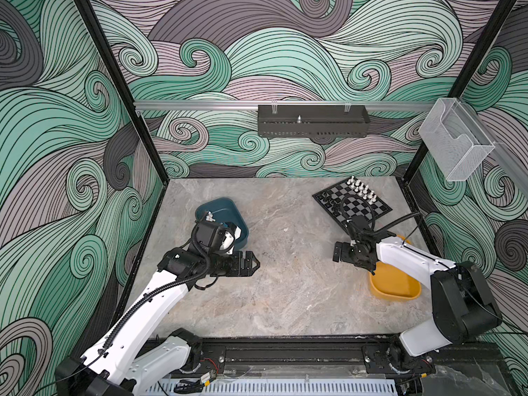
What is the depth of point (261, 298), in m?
0.869
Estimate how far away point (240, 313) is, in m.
0.838
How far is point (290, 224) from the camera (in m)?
1.076
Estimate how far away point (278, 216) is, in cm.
110.7
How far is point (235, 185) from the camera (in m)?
1.222
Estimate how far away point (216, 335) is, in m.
0.795
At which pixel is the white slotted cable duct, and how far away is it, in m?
(341, 387), 0.708 m
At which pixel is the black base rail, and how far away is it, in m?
(362, 355), 0.754 m
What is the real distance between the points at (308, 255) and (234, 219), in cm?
34.1
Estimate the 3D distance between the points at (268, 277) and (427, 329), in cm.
51.0
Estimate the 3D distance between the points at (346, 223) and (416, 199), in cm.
65.0
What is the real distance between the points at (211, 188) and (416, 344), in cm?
97.0
